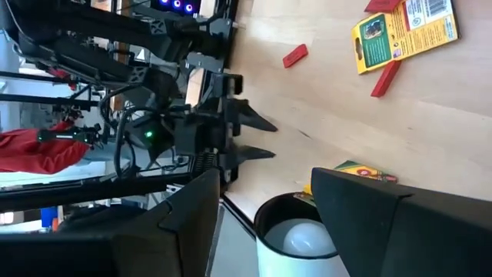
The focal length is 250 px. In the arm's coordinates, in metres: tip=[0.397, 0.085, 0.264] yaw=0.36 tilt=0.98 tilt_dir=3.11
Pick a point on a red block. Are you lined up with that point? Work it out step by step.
Red block: pixel (297, 54)
Going straight down, the gripper lands at: (455, 150)
Error right in the picture ≈ -0.221 m
Error up in the picture ≈ 0.154 m
Picture right, in the arm's axes = (cos(yaw), sin(yaw)) = (cos(0.36), sin(0.36)) = (0.936, 0.352)
Picture up, in the arm's axes = (-sin(yaw), cos(yaw)) = (-0.352, 0.936)
Move = error right · picture right + error up · picture up = -0.221 · (0.936, 0.352) + 0.154 · (-0.352, 0.936) = (-0.261, 0.066) m
Goal = tip + move = (0.397, 0.085) + (-0.261, 0.066) = (0.136, 0.151) m
Distance to move = √((-0.261)² + 0.066²) = 0.269 m
Lined up (within 0.02 m)? 0.269 ≥ 0.02, so no
